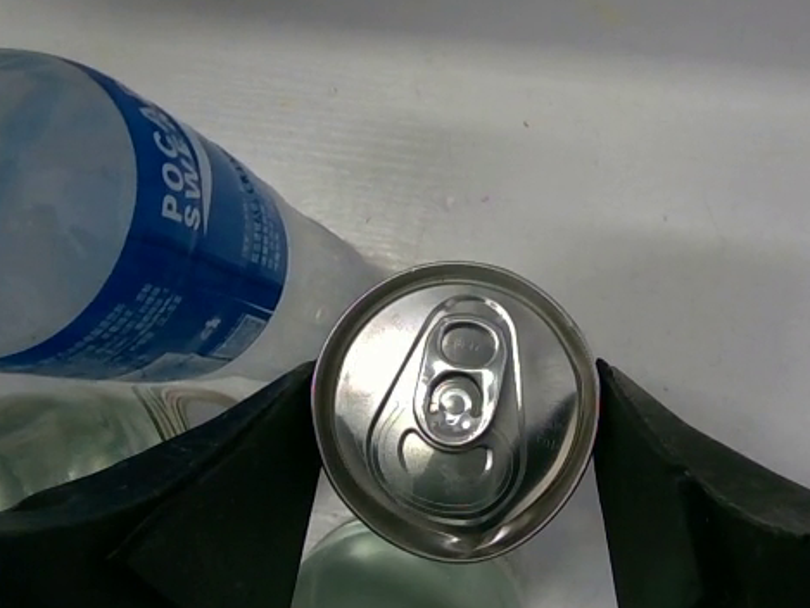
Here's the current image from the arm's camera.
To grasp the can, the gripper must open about 53 mm.
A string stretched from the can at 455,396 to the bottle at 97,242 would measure 68 mm.
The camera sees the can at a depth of 124 mm.
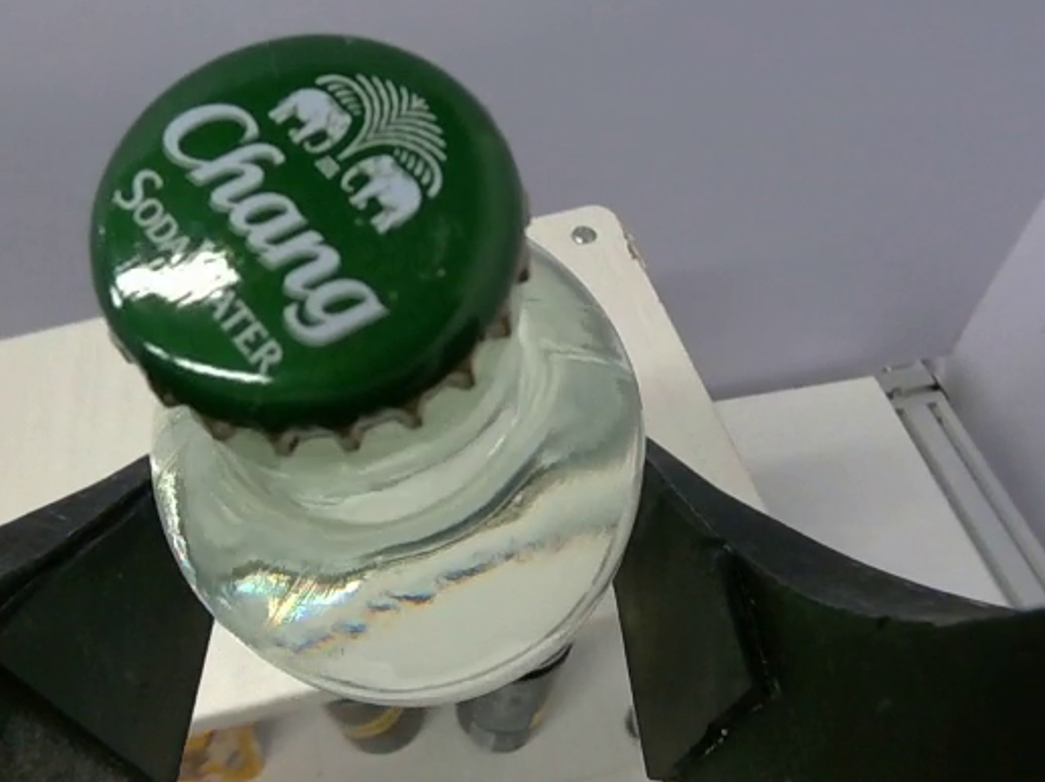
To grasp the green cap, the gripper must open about 38 mm.
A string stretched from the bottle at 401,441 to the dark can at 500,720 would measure 434 mm.
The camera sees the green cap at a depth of 66 mm.
